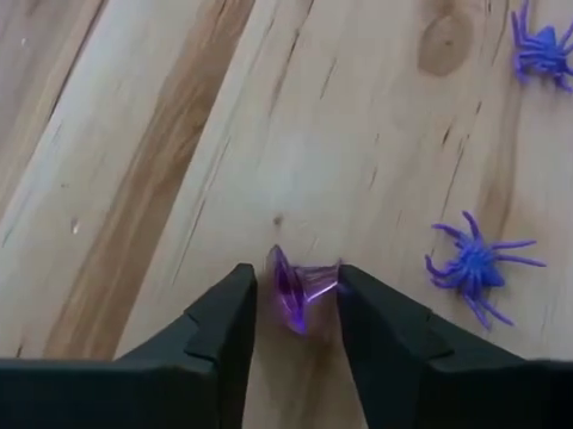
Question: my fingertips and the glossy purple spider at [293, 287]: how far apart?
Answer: Around 0.3 cm, I'd say.

